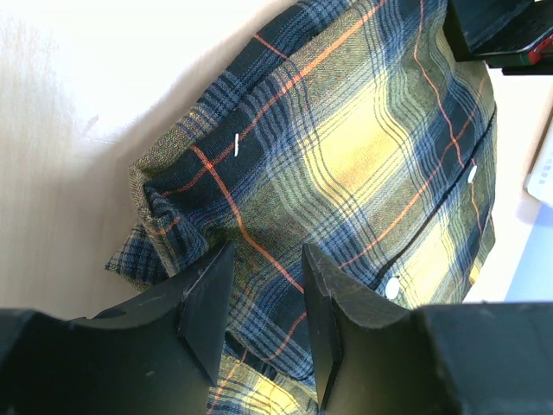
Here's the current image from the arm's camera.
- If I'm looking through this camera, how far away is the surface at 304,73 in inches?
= 5.8
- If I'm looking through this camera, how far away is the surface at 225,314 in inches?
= 5.2
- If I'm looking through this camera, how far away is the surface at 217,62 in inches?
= 5.2
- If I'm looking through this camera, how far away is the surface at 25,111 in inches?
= 3.8
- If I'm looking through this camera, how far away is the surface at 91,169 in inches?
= 4.4
